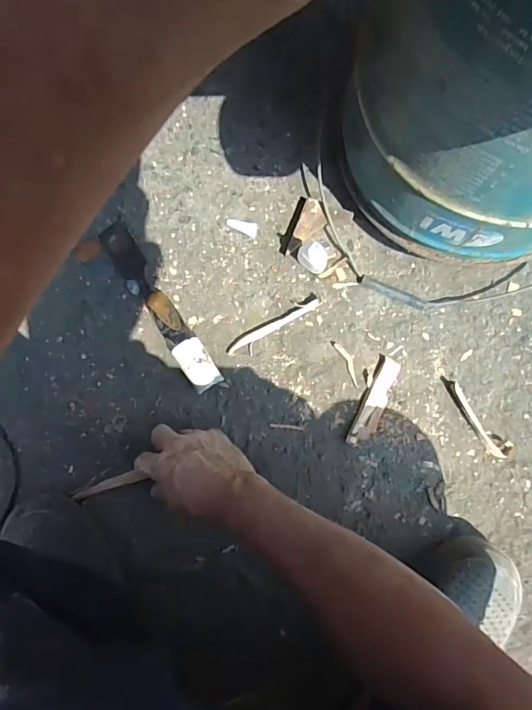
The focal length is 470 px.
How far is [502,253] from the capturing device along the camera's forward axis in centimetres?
47.2

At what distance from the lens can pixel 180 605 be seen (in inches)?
20.69

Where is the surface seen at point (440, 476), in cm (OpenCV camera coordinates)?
(19.6, 13.7, 53.1)

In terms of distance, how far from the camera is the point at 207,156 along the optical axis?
0.55 metres

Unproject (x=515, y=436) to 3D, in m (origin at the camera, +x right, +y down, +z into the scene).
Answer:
(0.280, 0.091, 0.528)

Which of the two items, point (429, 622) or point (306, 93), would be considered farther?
point (306, 93)

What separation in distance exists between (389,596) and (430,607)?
0.089ft

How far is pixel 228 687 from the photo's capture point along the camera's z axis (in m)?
0.51

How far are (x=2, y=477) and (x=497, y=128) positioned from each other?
60.0 centimetres

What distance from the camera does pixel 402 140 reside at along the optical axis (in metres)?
0.36

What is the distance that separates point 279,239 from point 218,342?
0.453 feet

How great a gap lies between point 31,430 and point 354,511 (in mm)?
388

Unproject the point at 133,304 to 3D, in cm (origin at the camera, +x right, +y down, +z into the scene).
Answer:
(-15.6, -6.0, 55.7)

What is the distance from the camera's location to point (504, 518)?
52.6 cm

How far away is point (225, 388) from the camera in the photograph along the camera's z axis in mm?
545

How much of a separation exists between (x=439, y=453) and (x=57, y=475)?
1.453 feet

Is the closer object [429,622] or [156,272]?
[429,622]

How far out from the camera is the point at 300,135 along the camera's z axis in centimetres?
55.0

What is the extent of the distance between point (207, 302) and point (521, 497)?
41.7cm

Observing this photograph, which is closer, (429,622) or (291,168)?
(429,622)

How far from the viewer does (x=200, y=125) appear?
1.807ft
